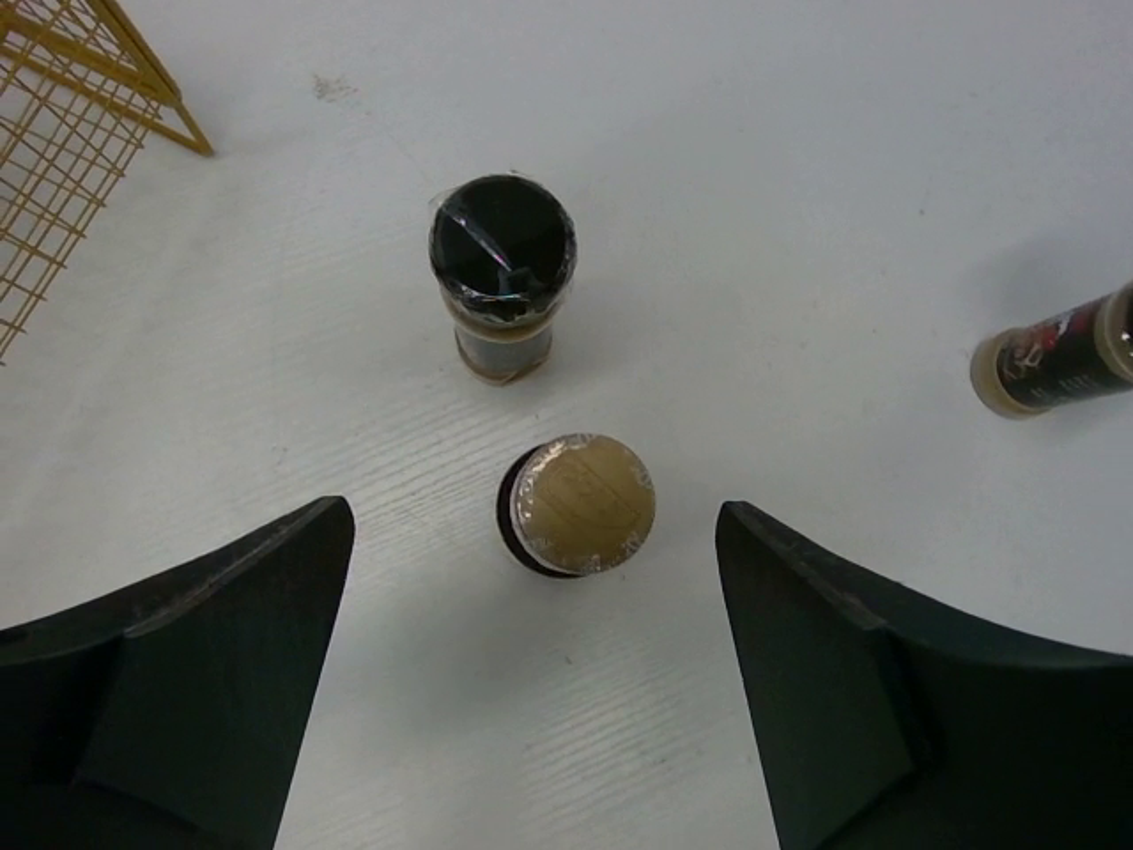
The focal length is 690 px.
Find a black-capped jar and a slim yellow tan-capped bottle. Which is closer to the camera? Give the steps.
Black-capped jar: pixel (505, 266), depth ≈ 18.7 cm
Slim yellow tan-capped bottle: pixel (576, 505), depth ≈ 13.1 cm
Comparison: 13.1 < 18.7
Closer to the camera: slim yellow tan-capped bottle
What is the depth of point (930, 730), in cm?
6.6
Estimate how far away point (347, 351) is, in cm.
28.6
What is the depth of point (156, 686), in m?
0.079
